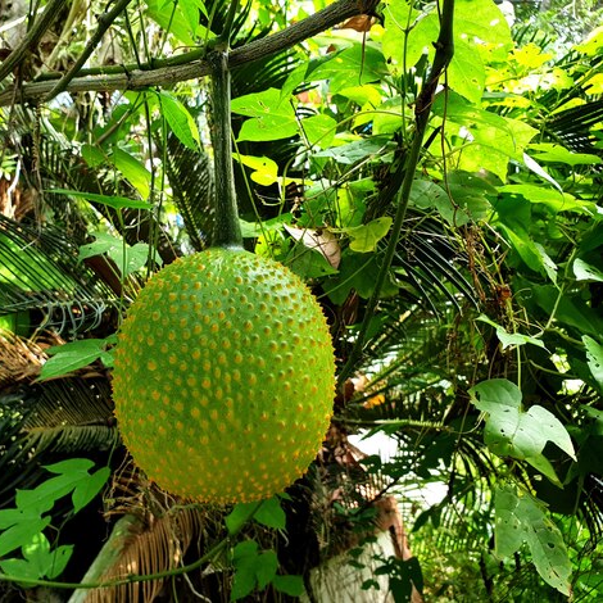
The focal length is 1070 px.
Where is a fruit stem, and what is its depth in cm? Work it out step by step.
Position in the image: (223, 155)
Endpoints: (218, 50), (229, 248)
Apparent span = √((229 − 218)² + (248 − 50)²) = 198 px
True span ≈ 11.1 cm
Distance = focal length × true span ÷ apparent span = 1070 × 11.1 ÷ 198 = 60.0 cm
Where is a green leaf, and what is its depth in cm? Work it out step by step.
Position in the image: (518, 425)
Endpoints: (475, 386), (574, 458)
Apparent span = √((574 − 475)² + (458 − 386)²) = 122 px
True span ≈ 8.2 cm
Distance = focal length × true span ÷ apparent span = 1070 × 8.2 ÷ 122 = 71.9 cm
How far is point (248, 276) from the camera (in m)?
0.594
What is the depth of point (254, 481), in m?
0.583
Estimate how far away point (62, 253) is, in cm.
102.5
